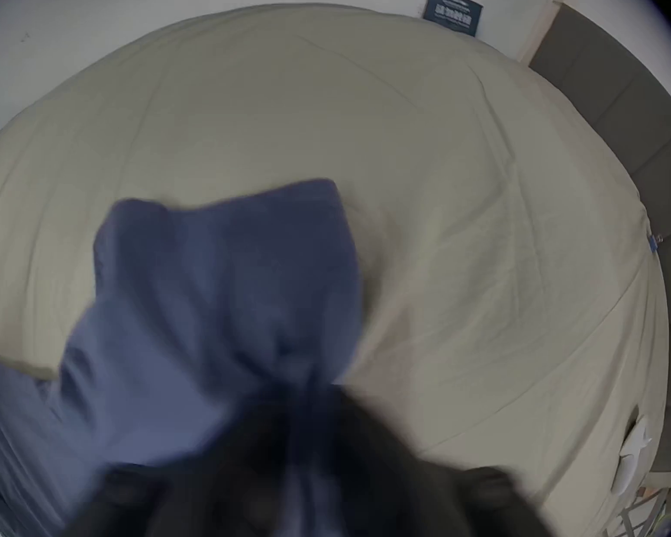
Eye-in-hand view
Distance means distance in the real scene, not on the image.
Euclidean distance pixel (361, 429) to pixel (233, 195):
127mm
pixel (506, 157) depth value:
172mm
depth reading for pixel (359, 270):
113mm
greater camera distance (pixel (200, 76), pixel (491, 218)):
pixel (200, 76)
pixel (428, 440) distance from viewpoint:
98mm
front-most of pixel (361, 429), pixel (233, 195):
pixel (361, 429)
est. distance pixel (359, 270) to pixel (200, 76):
249mm
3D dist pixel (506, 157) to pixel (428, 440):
223mm
